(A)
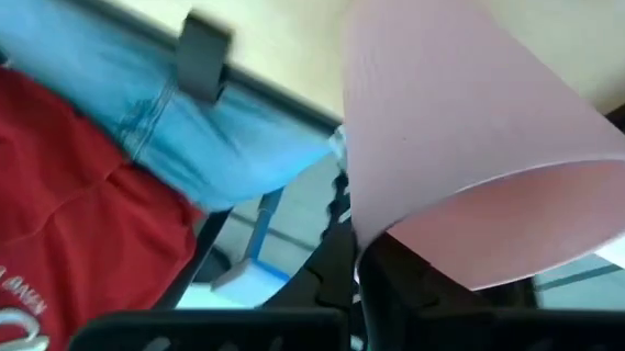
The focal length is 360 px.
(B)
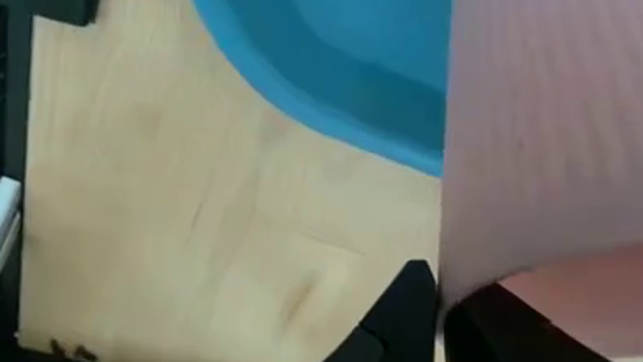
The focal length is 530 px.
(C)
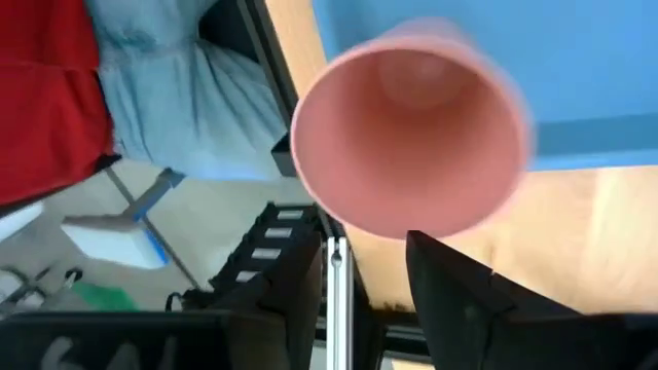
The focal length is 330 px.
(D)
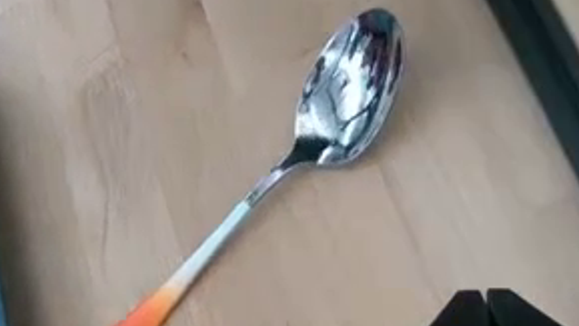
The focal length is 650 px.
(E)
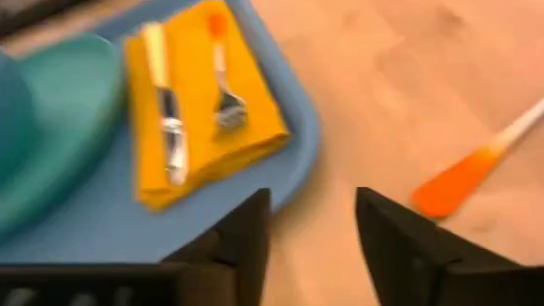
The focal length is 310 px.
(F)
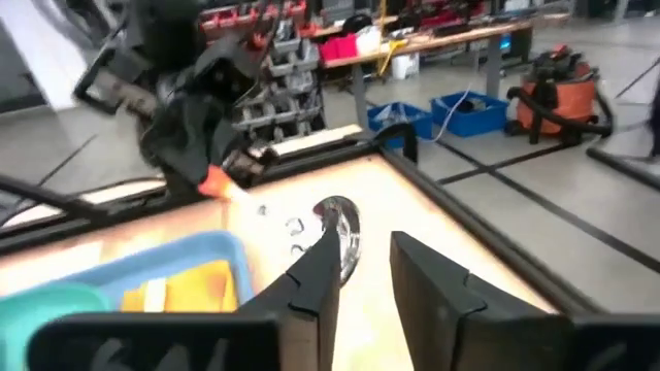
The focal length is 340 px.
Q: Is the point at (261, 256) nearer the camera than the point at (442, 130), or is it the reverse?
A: That's the point at (261, 256).
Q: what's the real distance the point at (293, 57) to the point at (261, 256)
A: 184.5 centimetres or so.
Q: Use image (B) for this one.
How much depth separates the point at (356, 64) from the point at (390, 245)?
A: Around 5.3 centimetres deeper.
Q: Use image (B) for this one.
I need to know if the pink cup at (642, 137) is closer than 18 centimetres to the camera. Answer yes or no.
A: Yes
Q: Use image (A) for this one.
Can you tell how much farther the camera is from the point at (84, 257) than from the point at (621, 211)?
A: 34.5 centimetres more distance.
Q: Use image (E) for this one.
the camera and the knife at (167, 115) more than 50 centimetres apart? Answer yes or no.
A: No
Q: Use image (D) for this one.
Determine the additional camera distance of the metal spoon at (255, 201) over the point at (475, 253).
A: 4.4 centimetres more distance.
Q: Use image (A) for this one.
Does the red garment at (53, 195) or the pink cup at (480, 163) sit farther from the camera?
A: The red garment.
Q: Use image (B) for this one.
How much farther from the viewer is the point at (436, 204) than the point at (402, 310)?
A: Roughly 13.8 centimetres farther from the camera.
